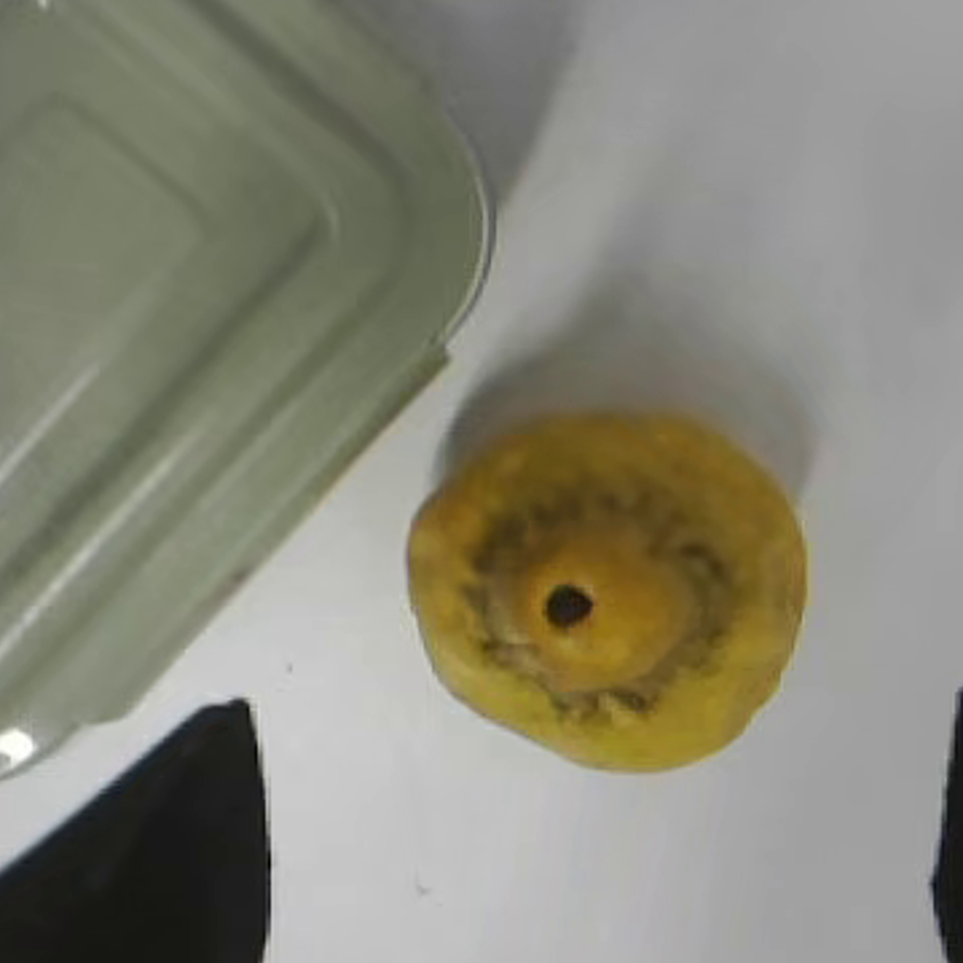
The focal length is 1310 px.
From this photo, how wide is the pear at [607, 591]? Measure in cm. ~7.1 centimeters
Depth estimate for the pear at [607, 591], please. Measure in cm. ~19.1 centimeters
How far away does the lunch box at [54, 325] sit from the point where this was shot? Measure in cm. ~20.0 centimeters
